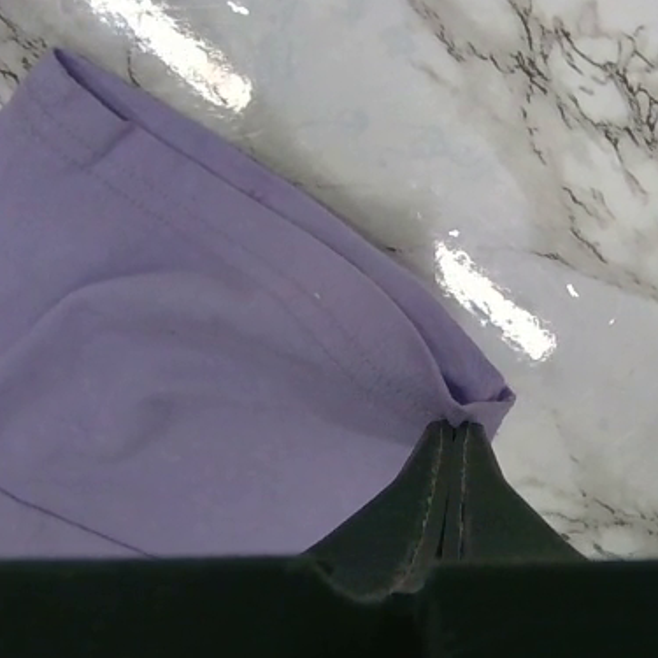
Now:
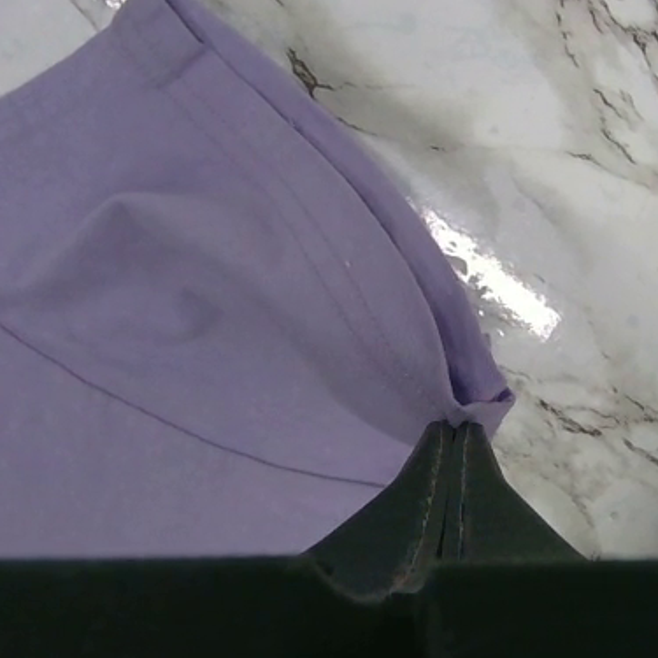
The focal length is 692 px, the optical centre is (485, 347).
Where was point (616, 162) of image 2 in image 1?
[586, 261]
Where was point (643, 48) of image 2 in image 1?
[614, 144]
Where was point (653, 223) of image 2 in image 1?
[625, 324]
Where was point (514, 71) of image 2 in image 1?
[477, 168]
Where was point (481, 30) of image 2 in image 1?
[441, 127]
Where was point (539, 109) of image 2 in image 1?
[503, 208]
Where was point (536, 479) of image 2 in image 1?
hidden
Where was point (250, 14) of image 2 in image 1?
[191, 113]
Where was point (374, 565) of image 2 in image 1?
on the gripper
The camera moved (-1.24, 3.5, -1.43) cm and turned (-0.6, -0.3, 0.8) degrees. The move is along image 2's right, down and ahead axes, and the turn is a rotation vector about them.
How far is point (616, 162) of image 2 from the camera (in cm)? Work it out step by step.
Match in image 1: (586, 261)
Lens distortion: small
With the camera's turn undone = (586, 261) rotated by (0.6, 0.3, -0.8) degrees = (589, 252)
Shift in y = 252 - 162 = 90 px
Pixels from centre = 252 - 347 = -95 px
Depth = (focal length * move down - pixels from centre * move ahead) / shift = (692 * 3.5 - (-95) * (-1.43)) / 90 = (2422 - 135.85) / 90 = 2286.15 / 90 = 25.4 cm
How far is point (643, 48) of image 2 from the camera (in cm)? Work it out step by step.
Match in image 1: (614, 144)
Lens distortion: small
With the camera's turn undone = (614, 144) rotated by (0.6, 0.3, -0.8) degrees = (615, 134)
Shift in y = 134 - 48 = 86 px
Pixels from centre = 134 - 347 = -213 px
Depth = (focal length * move down - pixels from centre * move ahead) / shift = (692 * 3.5 - (-213) * (-1.43)) / 86 = (2422 - 304.59) / 86 = 2117.41 / 86 = 24.6 cm
